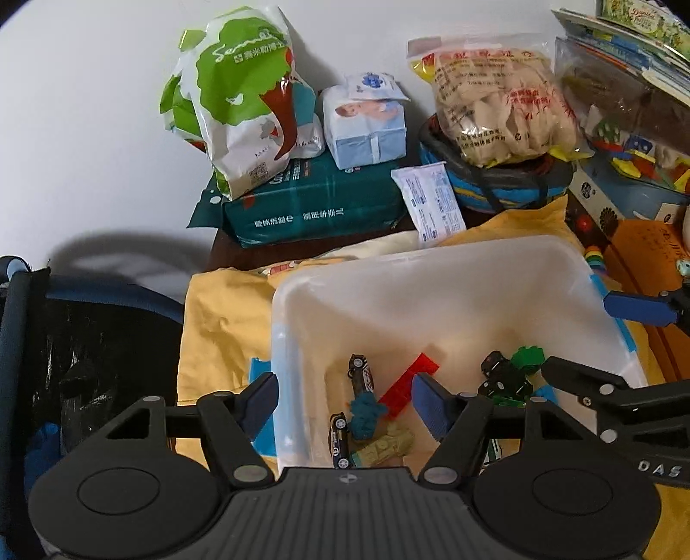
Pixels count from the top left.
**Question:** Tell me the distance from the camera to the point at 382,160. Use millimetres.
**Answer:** 432

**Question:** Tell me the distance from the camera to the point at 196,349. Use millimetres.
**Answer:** 361

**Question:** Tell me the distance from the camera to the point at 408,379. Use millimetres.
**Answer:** 314

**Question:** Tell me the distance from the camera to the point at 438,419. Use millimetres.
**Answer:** 108

